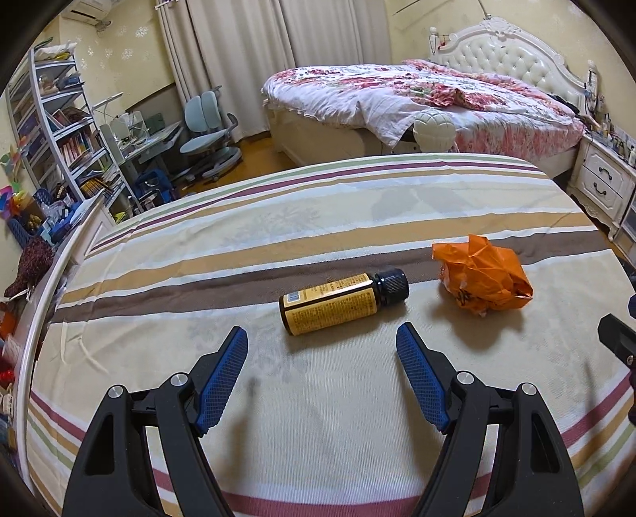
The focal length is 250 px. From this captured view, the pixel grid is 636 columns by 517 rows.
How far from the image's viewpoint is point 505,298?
3.85 inches

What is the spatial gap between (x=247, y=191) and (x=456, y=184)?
23.3 centimetres

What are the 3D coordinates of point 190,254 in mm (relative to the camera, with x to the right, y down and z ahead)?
(-126, -12, 210)

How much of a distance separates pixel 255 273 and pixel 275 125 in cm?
190.5

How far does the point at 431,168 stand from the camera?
0.241 metres

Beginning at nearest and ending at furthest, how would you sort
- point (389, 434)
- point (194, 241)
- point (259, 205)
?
point (389, 434)
point (194, 241)
point (259, 205)

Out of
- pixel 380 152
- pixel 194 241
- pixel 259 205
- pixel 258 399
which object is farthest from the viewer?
pixel 380 152

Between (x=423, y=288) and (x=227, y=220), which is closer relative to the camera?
(x=423, y=288)

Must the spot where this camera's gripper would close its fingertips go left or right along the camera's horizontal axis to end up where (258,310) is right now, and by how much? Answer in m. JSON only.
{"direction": "left", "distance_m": 0.041}

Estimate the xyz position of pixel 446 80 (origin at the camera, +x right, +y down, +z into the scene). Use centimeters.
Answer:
(62.1, -92.4, 81.8)

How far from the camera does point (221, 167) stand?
188.3 cm

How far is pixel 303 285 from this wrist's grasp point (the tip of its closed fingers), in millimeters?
41

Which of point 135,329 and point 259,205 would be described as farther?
point 259,205

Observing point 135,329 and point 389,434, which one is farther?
point 135,329

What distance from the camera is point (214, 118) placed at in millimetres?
1769

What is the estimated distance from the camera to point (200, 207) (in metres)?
0.271

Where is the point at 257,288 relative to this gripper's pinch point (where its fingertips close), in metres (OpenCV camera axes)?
(-0.045, -0.020, 0.038)

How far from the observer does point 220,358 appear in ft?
0.291

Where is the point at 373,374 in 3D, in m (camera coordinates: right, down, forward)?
(0.027, 0.055, 0.115)

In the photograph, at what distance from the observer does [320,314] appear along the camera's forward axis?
126mm

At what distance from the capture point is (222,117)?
1.896m

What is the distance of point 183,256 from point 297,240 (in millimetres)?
118

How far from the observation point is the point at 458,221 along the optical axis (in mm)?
178

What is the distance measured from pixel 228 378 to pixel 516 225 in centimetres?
23.9

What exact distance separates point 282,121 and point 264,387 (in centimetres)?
174.0

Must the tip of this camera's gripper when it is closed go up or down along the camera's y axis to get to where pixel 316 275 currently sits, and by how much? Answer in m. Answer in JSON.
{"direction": "up", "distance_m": 0.029}

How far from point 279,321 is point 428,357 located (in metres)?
0.092
